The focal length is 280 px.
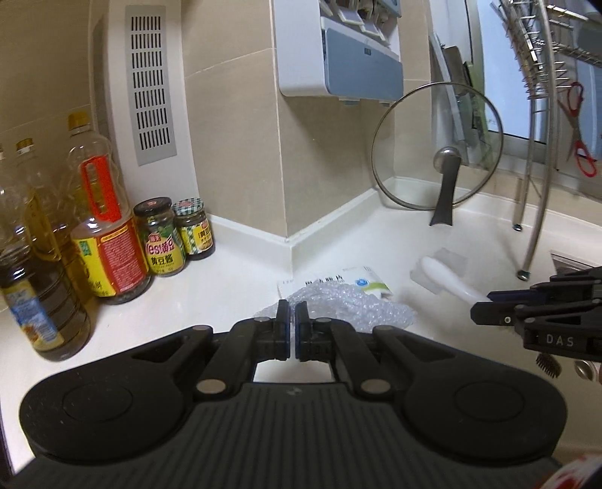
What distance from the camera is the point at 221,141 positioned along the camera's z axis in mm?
429

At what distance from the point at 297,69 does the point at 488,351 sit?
40.7cm

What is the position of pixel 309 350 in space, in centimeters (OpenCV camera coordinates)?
(0.6, 4.3, 10.2)

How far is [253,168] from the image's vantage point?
0.405 m

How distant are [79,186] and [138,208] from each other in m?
0.113

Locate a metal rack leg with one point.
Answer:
(543, 210)

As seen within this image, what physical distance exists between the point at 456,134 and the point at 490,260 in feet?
1.196

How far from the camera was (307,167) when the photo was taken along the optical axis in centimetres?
41.2

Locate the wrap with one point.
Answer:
(350, 307)

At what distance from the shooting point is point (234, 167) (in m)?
0.432

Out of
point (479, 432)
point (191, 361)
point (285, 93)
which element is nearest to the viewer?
point (479, 432)

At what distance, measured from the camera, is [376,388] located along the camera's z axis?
0.058 m

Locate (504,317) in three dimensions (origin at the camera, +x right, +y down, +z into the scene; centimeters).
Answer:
(15.5, 5.8, 15.6)

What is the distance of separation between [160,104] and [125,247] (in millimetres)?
257

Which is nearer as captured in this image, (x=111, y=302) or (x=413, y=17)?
(x=111, y=302)

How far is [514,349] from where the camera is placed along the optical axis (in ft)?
0.793

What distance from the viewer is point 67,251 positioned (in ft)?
1.016

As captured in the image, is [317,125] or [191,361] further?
[317,125]

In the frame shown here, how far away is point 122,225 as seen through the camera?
0.350 meters
